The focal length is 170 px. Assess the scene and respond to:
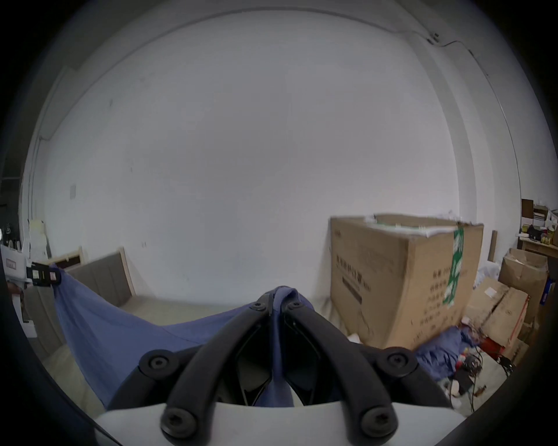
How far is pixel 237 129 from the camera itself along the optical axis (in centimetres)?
85.7

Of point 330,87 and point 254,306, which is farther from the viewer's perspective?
point 330,87

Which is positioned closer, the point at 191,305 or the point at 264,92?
the point at 264,92

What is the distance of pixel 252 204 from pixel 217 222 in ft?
0.76

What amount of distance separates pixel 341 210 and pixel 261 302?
0.91 meters

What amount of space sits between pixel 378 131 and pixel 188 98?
131.5 cm

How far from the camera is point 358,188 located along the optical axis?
89.4 cm

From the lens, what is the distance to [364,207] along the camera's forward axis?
0.91 m

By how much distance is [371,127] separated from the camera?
0.85 m

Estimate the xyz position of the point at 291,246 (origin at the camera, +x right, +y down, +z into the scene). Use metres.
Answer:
(0.068, 0.128, 0.927)

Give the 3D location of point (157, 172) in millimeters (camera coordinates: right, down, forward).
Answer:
(-819, -343, 878)

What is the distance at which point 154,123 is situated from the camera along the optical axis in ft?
2.74

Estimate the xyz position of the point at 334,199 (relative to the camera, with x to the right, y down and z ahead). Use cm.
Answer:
(31.4, -13.9, 90.2)

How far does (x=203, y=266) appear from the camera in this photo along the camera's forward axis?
0.94m

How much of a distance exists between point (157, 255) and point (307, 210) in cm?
104.8

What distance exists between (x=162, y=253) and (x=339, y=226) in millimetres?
1117

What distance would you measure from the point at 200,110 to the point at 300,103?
0.65 meters

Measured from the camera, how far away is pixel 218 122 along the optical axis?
85.0cm

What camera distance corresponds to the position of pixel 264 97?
83.2cm

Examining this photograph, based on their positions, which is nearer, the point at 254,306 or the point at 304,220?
the point at 254,306

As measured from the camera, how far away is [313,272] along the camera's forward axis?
942 millimetres
